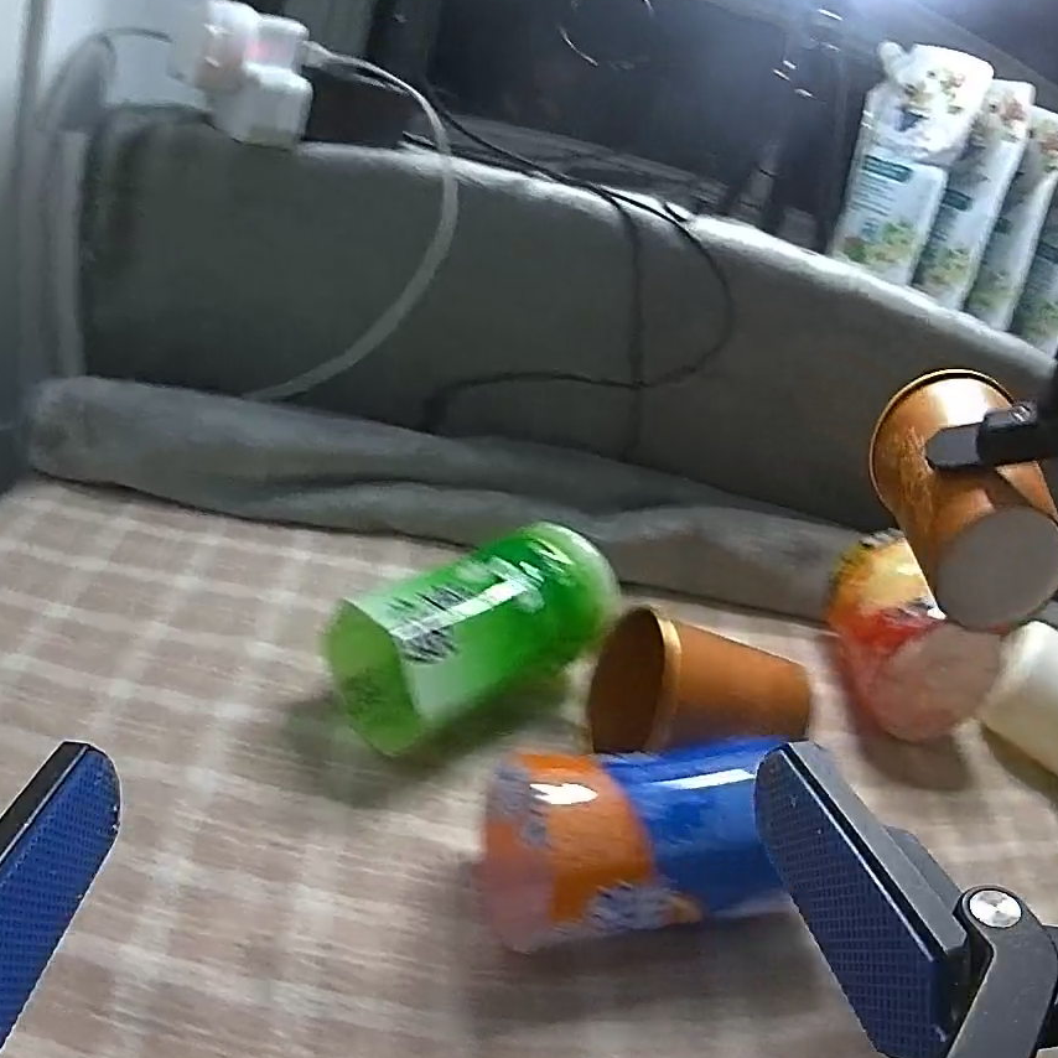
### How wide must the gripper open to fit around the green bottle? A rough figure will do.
My estimate is 0.05 m.

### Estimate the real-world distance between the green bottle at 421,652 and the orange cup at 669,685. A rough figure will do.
Roughly 0.09 m.

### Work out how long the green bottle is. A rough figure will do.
Best guess, 0.12 m.

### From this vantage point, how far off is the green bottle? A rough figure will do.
Its depth is about 0.26 m.

